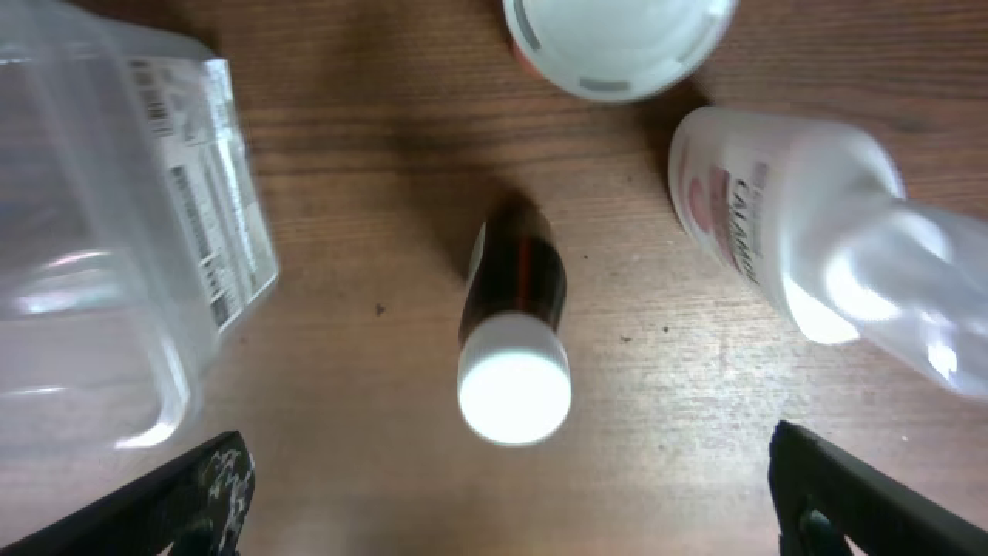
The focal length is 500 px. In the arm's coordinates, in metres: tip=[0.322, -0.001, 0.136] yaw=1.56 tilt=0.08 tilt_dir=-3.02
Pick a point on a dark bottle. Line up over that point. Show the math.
Dark bottle: at (516, 394)
Spot straight below the gripper: (490, 373)
Gap right in the image ≈ 0.007 m
Gap up in the image ≈ -0.005 m
Image right, in the arm's axes = (cos(yaw), sin(yaw)) = (cos(1.56), sin(1.56)) = (0.011, 1.000)
Image up, in the arm's axes = (-sin(yaw), cos(yaw)) = (-1.000, 0.011)
Move = gap right * image right + gap up * image up = 0.007 * (0.011, 1.000) + (-0.005) * (-1.000, 0.011) = (0.005, 0.007) m
Target = tip + move = (0.322, -0.001) + (0.005, 0.007) = (0.327, 0.006) m
Distance to move = sqrt(0.005^2 + 0.007^2) = 0.009 m
Already lined up (within 0.02 m)? 0.009 < 0.02, so yes
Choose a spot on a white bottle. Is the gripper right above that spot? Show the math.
White bottle: at (866, 263)
Spot straight below the gripper: (490, 373)
Gap right in the image ≈ 0.082 m
Gap up in the image ≈ 0.032 m
Image right, in the arm's axes = (cos(yaw), sin(yaw)) = (cos(1.56), sin(1.56)) = (0.011, 1.000)
Image up, in the arm's axes = (-sin(yaw), cos(yaw)) = (-1.000, 0.011)
Move = gap right * image right + gap up * image up = 0.082 * (0.011, 1.000) + 0.032 * (-1.000, 0.011) = (-0.031, 0.082) m
Target = tip + move = (0.322, -0.001) + (-0.031, 0.082) = (0.291, 0.081) m
Distance to move = sqrt((-0.031)^2 + 0.082^2) = 0.088 m
Lined up (within 0.02 m)? 0.088 >= 0.02, so no
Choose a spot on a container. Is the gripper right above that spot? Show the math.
Container: at (139, 263)
Spot straight below the gripper: (490, 373)
Gap right in the image ≈ -0.095 m
Gap up in the image ≈ 0.022 m
Image right, in the arm's axes = (cos(yaw), sin(yaw)) = (cos(1.56), sin(1.56)) = (0.011, 1.000)
Image up, in the arm's axes = (-sin(yaw), cos(yaw)) = (-1.000, 0.011)
Move = gap right * image right + gap up * image up = -0.095 * (0.011, 1.000) + 0.022 * (-1.000, 0.011) = (-0.023, -0.095) m
Target = tip + move = (0.322, -0.001) + (-0.023, -0.095) = (0.299, -0.096) m
Distance to move = sqrt((-0.023)^2 + (-0.095)^2) = 0.098 m
Lined up (within 0.02 m)? 0.098 >= 0.02, so no
